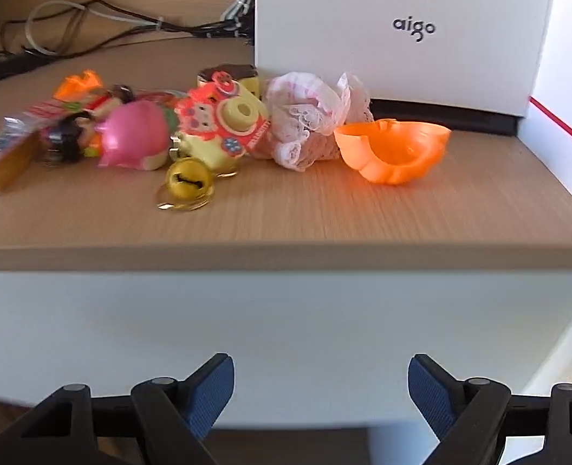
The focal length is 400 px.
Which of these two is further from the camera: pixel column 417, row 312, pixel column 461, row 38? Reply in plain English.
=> Pixel column 461, row 38 is more distant.
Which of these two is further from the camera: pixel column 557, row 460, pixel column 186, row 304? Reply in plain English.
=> Pixel column 186, row 304 is more distant.
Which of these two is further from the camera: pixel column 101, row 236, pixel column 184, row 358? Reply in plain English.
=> Pixel column 184, row 358 is more distant.
